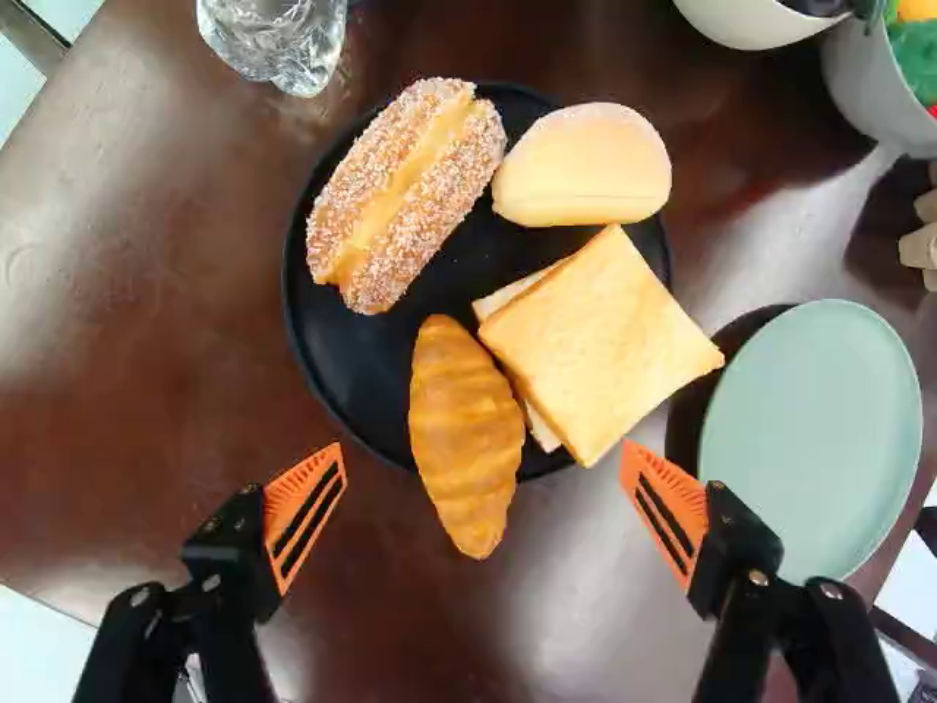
If the photo were a map with north at the top, would the pale bun be north of the croissant?
=> yes
Suppose the wrist-camera picture is spun 180 degrees. Of the croissant or the pale bun, which ends up closer to the image's top?
=> the croissant
To slide the green plate at pixel 811,425 away from the centre of the photo, which side of it should I push, left or right?
=> left
